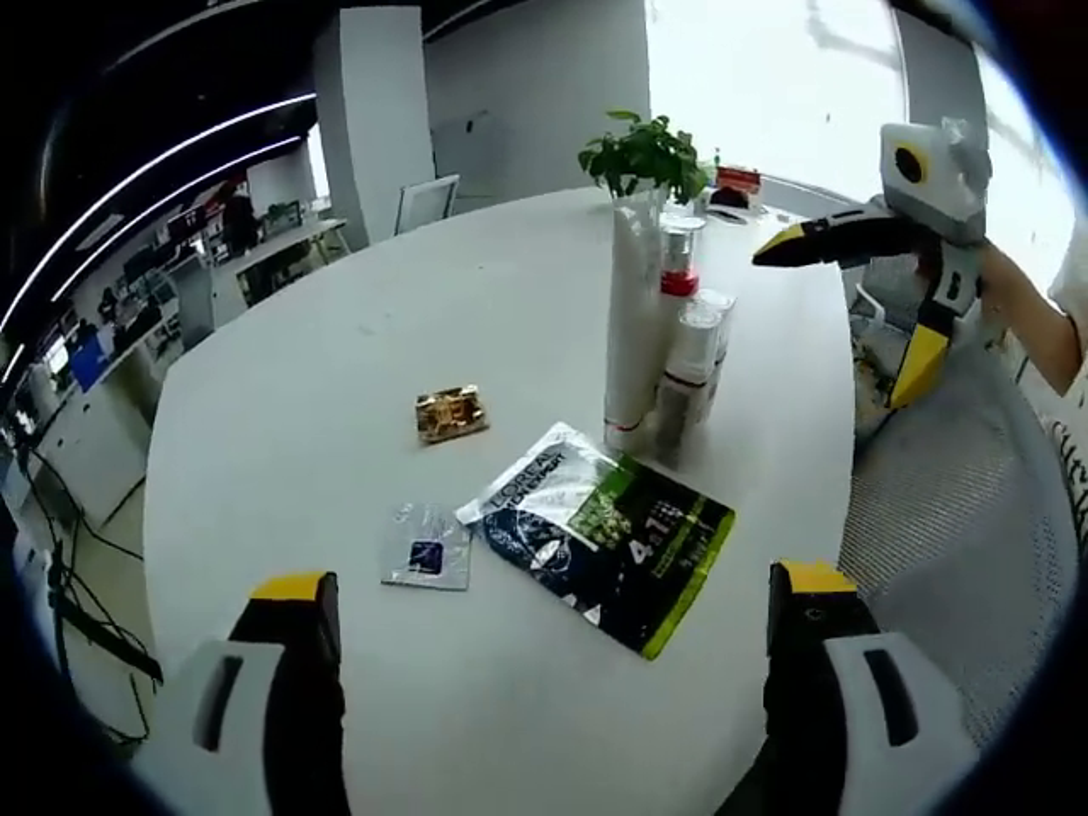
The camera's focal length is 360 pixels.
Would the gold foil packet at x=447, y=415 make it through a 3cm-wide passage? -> no
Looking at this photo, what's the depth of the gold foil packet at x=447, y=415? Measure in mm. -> 316
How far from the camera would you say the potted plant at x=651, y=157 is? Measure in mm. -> 771
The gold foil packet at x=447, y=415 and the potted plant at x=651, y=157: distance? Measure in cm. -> 89.5
